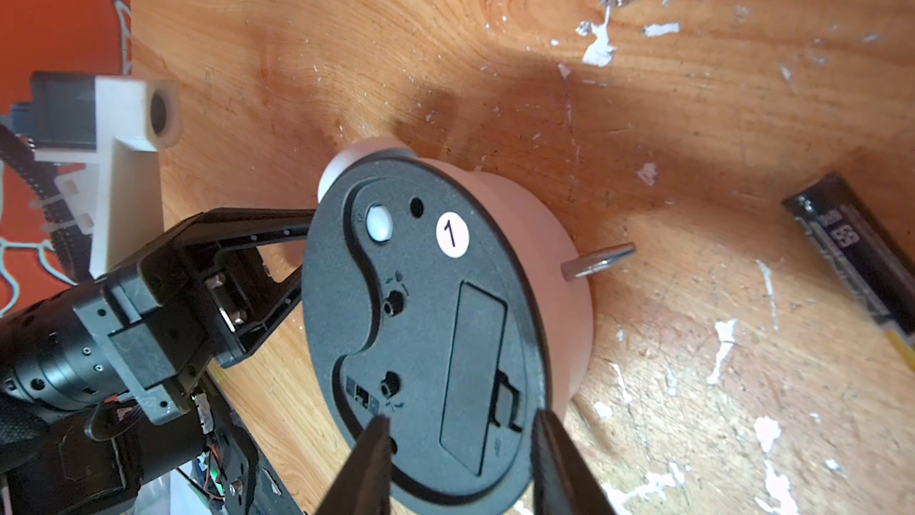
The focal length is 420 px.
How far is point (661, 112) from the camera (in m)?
0.138
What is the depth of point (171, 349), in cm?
18.4
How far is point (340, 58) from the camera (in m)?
0.244
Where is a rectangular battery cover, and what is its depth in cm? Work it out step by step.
Pixel: (479, 326)
Edge pixels: (459, 461), (484, 292)
Size in pixels = √((484 − 459)² + (461 − 292)²) = 171 px
True size ≈ 5.4 cm
Depth = focal length × true size ÷ size in pixels = 420 × 5.4 ÷ 171 = 13.3 cm
